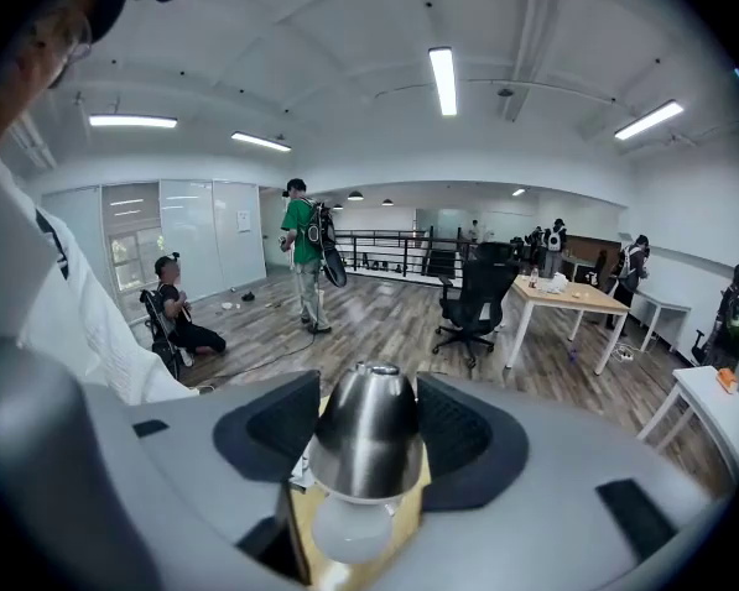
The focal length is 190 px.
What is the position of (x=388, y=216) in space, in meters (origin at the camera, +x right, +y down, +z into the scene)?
(0.521, -2.170, 4.892)

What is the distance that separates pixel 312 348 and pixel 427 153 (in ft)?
13.00

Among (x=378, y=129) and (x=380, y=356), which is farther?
(x=378, y=129)

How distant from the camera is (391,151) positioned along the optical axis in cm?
326.6

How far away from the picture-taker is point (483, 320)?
1.49 m

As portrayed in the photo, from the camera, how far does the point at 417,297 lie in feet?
10.75

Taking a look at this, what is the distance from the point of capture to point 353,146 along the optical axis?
3.48m

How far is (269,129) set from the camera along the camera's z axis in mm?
3002

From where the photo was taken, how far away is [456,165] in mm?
2947

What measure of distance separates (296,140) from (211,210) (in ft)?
8.94

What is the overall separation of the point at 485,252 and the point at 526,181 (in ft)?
9.83

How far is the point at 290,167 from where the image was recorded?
431.1 centimetres

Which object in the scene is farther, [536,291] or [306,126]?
[306,126]

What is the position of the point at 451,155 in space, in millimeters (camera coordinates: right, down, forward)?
(1601, -2688, 2897)

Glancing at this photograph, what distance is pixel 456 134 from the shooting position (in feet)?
8.76

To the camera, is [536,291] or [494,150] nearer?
[536,291]

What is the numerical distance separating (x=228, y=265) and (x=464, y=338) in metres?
4.62

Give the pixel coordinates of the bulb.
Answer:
[354, 531]
